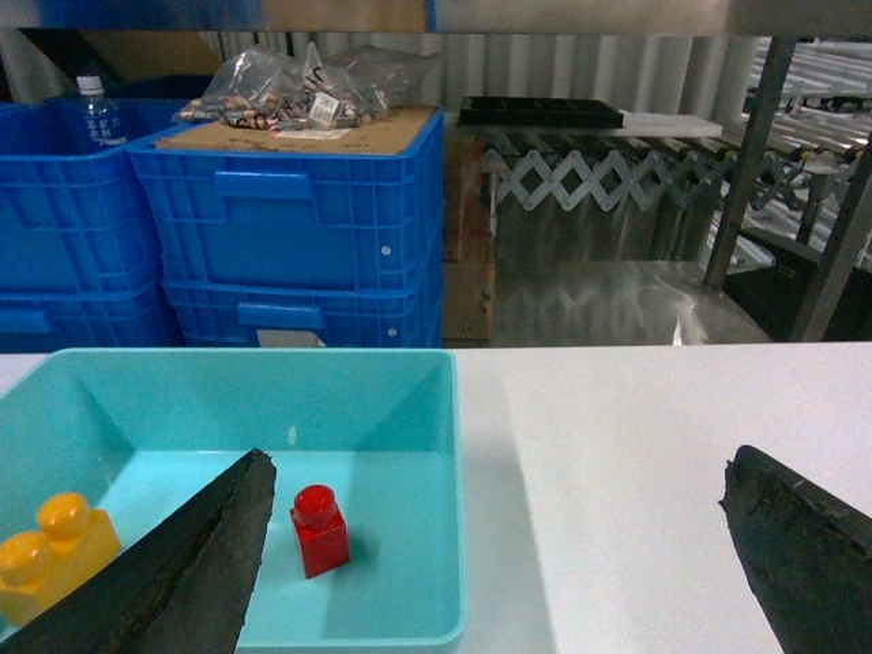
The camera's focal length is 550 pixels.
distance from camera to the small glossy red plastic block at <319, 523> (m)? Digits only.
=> 0.353
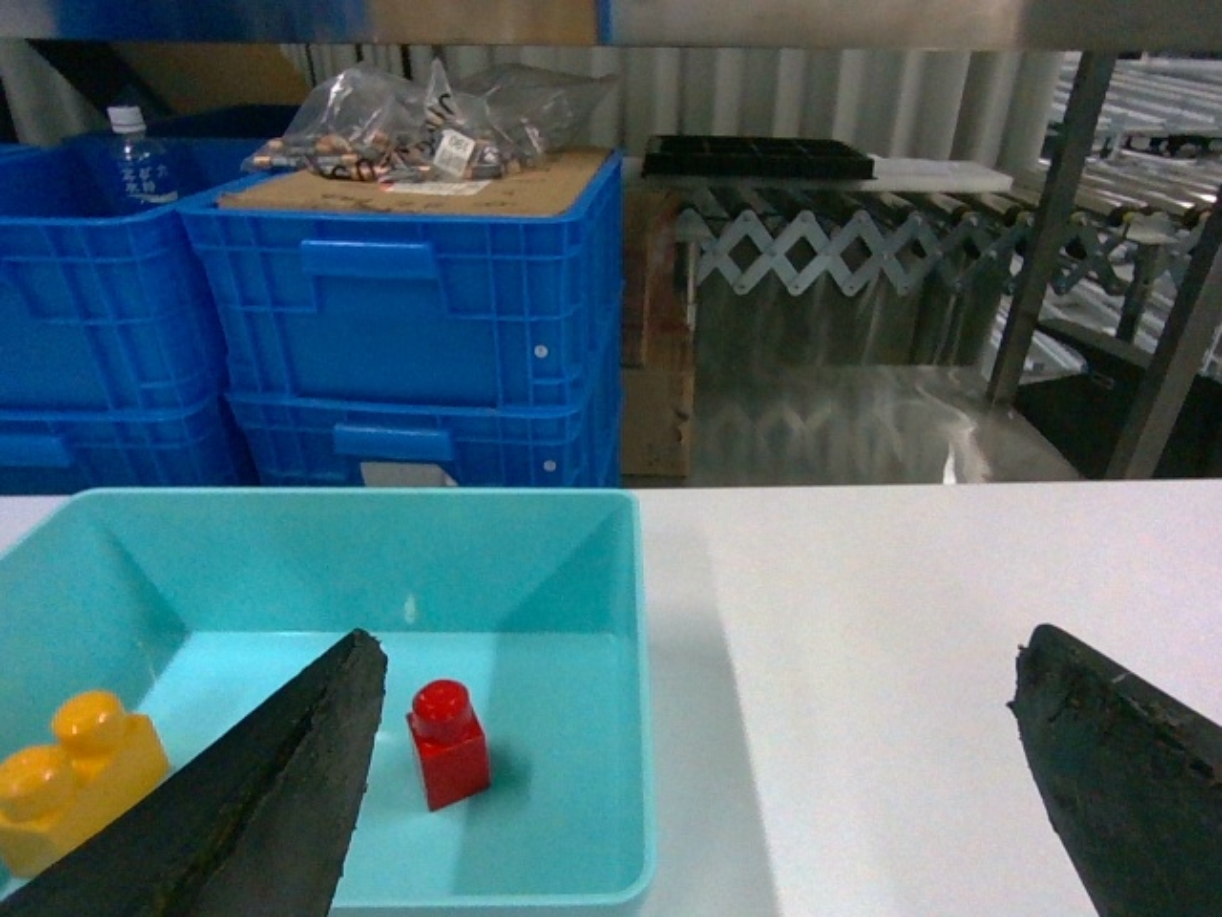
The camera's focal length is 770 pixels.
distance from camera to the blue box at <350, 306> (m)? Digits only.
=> 0.619
